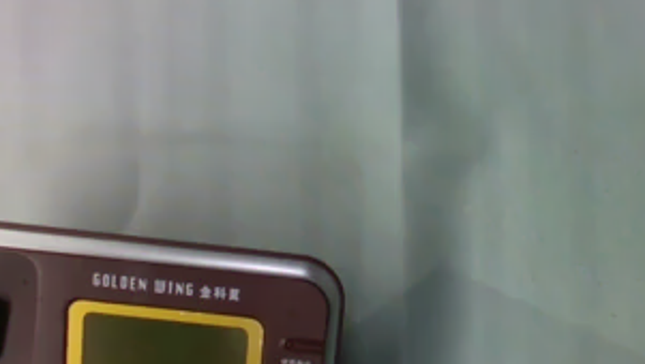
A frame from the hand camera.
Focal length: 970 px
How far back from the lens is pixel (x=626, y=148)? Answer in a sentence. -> The depth of pixel (x=626, y=148) is 416 mm.
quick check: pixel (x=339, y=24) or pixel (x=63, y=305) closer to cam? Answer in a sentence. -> In the comparison between pixel (x=339, y=24) and pixel (x=63, y=305), the closer to the camera is pixel (x=63, y=305).
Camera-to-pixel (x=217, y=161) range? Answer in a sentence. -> In camera coordinates, pixel (x=217, y=161) has a depth of 428 mm.
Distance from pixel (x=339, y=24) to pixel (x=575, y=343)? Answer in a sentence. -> Measured in 3D, the distance from pixel (x=575, y=343) to pixel (x=339, y=24) is 174 mm.
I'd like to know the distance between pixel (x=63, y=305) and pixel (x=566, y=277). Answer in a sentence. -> The segment joining pixel (x=63, y=305) and pixel (x=566, y=277) has a length of 208 mm.
